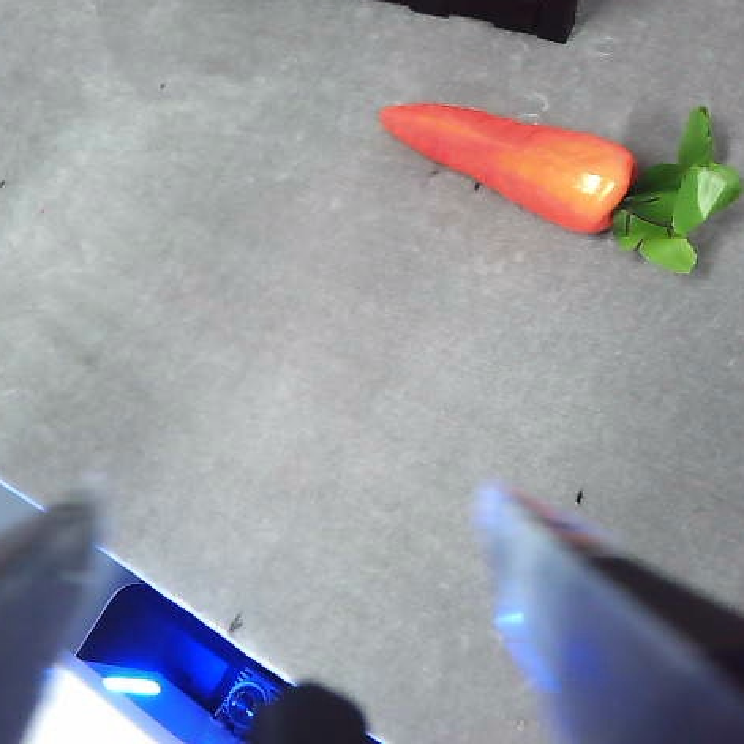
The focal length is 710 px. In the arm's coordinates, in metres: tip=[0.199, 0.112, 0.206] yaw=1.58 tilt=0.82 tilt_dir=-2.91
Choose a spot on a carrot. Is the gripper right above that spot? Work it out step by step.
Carrot: at (506, 161)
Where the gripper would land: (396, 608)
Error right in the image ≈ 0.065 m
Error up in the image ≈ 0.198 m
Image right, in the arm's axes = (cos(yaw), sin(yaw)) = (cos(1.58), sin(1.58)) = (-0.009, 1.000)
Image up, in the arm's axes = (-sin(yaw), cos(yaw)) = (-1.000, -0.009)
Move = error right × image right + error up × image up = 0.065 × (-0.009, 1.000) + 0.198 × (-1.000, -0.009) = (-0.199, 0.063) m
Goal = tip + move = (0.199, 0.112) + (-0.199, 0.063) = (0.000, 0.175) m
Length of the move = √((-0.199)² + 0.063²) = 0.209 m
Lined up (within 0.02 m)? 0.209 ≥ 0.02, so no
